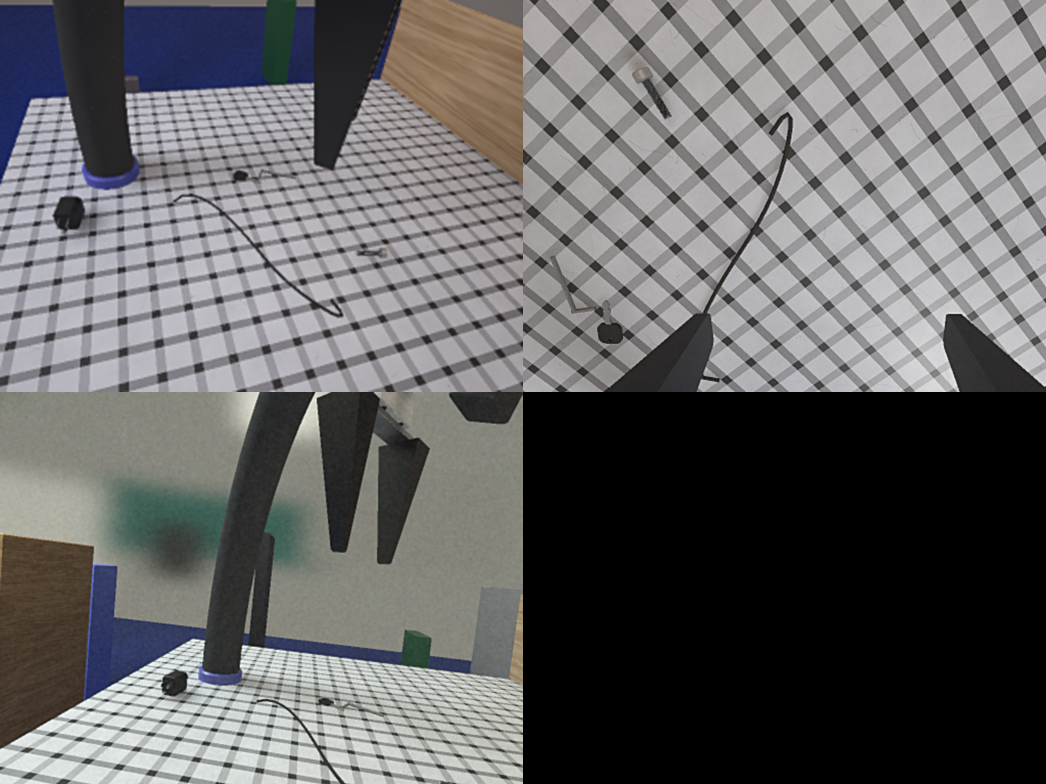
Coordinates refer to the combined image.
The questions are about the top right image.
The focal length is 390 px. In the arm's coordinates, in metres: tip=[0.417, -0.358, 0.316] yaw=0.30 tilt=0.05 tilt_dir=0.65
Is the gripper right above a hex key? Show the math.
Hex key: at (566, 289)
Spot straight below the gripper: (818, 172)
Offset right in the picture ≈ -0.259 m
Offset up in the picture ≈ -0.116 m
Picture right, in the arm's axes = (cos(yaw), sin(yaw)) = (cos(0.30), sin(0.30)) = (0.955, 0.296)
Picture up, in the arm's axes = (-sin(yaw), cos(yaw)) = (-0.296, 0.955)
Move = offset right × picture right + offset up × picture up = -0.259 × (0.955, 0.296) + (-0.116) × (-0.296, 0.955) = (-0.213, -0.187) m
Goal = tip + move = (0.417, -0.358) + (-0.213, -0.187) = (0.204, -0.545) m
Length of the move = √((-0.213)² + (-0.187)²) = 0.283 m
Lined up (within 0.02 m)? 0.283 ≥ 0.02, so no
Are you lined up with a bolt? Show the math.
Bolt: at (645, 80)
Spot straight below the gripper: (818, 172)
Offset right in the picture ≈ -0.143 m
Offset up in the picture ≈ 0.083 m
Picture right, in the arm's axes = (cos(yaw), sin(yaw)) = (cos(0.30), sin(0.30)) = (0.955, 0.296)
Picture up, in the arm's axes = (-sin(yaw), cos(yaw)) = (-0.296, 0.955)
Move = offset right × picture right + offset up × picture up = -0.143 × (0.955, 0.296) + 0.083 × (-0.296, 0.955) = (-0.161, 0.037) m
Goal = tip + move = (0.417, -0.358) + (-0.161, 0.037) = (0.256, -0.321) m
Length of the move = √((-0.161)² + 0.037²) = 0.165 m
Lined up (within 0.02 m)? 0.165 ≥ 0.02, so no
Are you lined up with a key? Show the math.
Key: at (609, 328)
Spot straight below the gripper: (818, 172)
Offset right in the picture ≈ -0.224 m
Offset up in the picture ≈ -0.164 m
Picture right, in the arm's axes = (cos(yaw), sin(yaw)) = (cos(0.30), sin(0.30)) = (0.955, 0.296)
Picture up, in the arm's axes = (-sin(yaw), cos(yaw)) = (-0.296, 0.955)
Move = offset right × picture right + offset up × picture up = -0.224 × (0.955, 0.296) + (-0.164) × (-0.296, 0.955) = (-0.165, -0.223) m
Goal = tip + move = (0.417, -0.358) + (-0.165, -0.223) = (0.252, -0.581) m
Length of the move = √((-0.165)² + (-0.223)²) = 0.277 m
Lined up (within 0.02 m)? 0.277 ≥ 0.02, so no
